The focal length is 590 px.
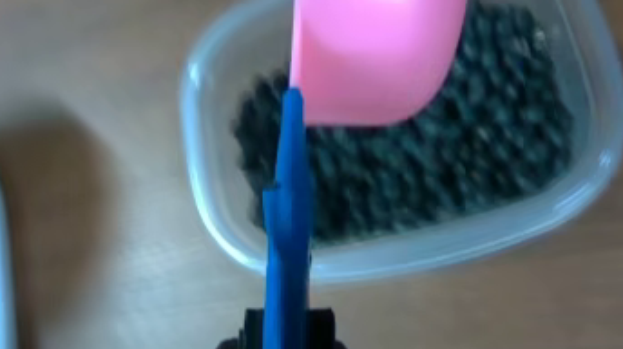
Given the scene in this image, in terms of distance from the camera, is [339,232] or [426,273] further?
[426,273]

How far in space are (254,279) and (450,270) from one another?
98 mm

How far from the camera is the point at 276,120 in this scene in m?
0.260

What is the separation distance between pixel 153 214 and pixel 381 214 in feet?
0.473

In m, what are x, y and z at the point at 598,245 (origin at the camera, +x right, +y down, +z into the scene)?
(0.121, 0.030, 0.253)

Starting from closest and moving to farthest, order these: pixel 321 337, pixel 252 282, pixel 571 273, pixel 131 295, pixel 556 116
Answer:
1. pixel 321 337
2. pixel 556 116
3. pixel 571 273
4. pixel 252 282
5. pixel 131 295

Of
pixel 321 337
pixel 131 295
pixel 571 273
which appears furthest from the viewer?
pixel 131 295

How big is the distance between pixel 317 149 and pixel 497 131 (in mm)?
75

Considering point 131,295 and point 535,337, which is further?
point 131,295

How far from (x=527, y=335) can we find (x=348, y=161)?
4.21 inches

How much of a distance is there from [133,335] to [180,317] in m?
0.032

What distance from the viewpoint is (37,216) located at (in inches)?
14.11

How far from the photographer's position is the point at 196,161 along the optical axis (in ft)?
0.788

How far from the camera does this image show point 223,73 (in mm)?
254

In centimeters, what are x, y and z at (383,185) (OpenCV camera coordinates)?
(3.0, 0.4, 25.0)

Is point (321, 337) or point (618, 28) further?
point (618, 28)

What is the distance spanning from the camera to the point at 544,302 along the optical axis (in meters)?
0.257

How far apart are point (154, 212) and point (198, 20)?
114 millimetres

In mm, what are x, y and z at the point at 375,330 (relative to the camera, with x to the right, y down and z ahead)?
(30, 73, 280)

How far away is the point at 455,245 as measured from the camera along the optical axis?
8.06 inches

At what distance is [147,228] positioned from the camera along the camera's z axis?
330 millimetres

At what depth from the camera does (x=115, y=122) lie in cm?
34.8

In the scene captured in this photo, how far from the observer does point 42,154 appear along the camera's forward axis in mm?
363
